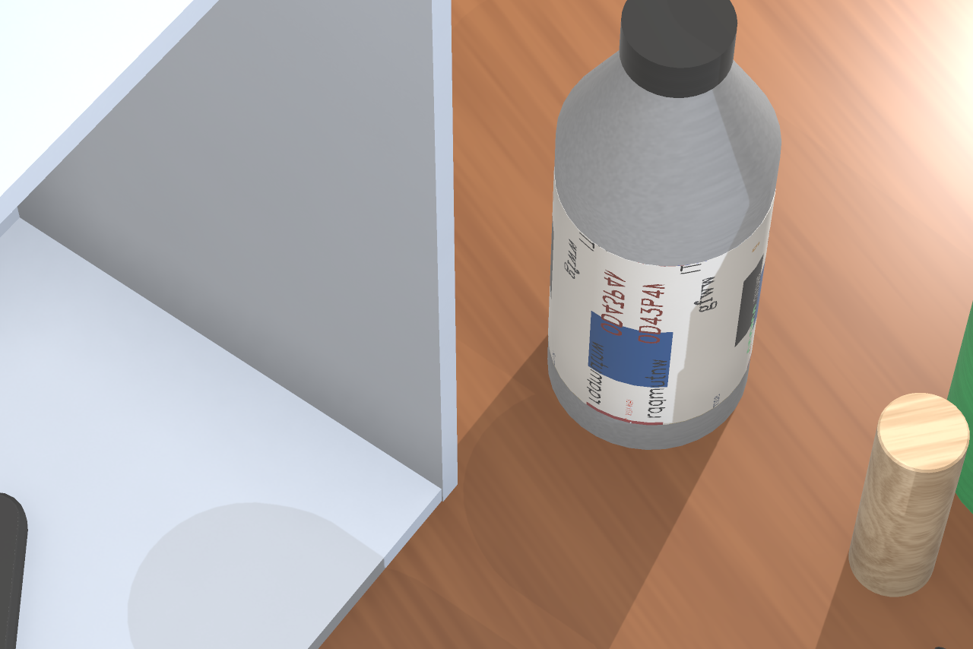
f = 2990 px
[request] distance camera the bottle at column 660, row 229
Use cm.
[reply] 79.8
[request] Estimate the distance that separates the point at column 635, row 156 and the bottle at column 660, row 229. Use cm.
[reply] 2.2
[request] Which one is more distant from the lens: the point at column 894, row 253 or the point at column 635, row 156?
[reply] point at column 894, row 253
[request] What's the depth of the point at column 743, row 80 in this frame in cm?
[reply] 79.6
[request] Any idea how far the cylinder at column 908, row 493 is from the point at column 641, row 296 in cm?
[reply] 9.1
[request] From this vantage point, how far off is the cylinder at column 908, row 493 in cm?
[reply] 82.0
